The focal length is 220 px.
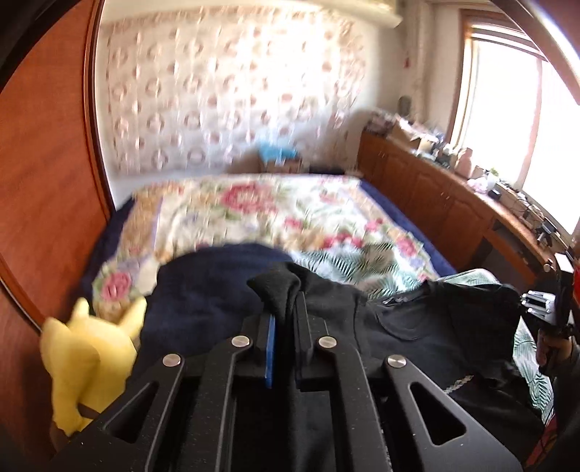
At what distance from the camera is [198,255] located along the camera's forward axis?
0.222 m

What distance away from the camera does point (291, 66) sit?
4.386 ft

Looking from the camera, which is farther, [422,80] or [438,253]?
[422,80]

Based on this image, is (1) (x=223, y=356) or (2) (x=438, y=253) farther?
(2) (x=438, y=253)

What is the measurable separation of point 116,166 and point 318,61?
1.884 meters

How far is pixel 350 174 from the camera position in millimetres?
1992

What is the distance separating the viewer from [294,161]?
5.431 feet

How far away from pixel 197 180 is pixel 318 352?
120.9cm

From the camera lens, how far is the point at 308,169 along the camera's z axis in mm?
1850

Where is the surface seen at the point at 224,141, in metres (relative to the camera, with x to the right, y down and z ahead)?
(-0.479, -0.817, 1.605)

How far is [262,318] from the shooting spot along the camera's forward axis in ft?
0.310

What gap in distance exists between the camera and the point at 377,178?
1821mm

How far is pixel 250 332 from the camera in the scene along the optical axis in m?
0.088

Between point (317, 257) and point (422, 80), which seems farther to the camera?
point (422, 80)

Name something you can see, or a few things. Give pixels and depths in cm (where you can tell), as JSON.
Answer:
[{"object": "floral quilt", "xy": [254, 203], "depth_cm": 100.3}, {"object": "black T-shirt", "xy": [417, 327]}, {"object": "navy blanket", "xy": [210, 283], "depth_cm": 19.3}, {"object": "yellow plush toy", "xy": [87, 356]}, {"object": "cluttered wooden cabinet", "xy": [453, 203], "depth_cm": 111.7}, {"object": "wooden wall", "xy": [47, 182]}]

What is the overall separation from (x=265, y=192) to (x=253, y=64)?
1106 mm

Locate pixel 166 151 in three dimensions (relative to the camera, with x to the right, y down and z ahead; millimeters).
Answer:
(-950, -737, 1503)

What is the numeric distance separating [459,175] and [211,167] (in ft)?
6.326
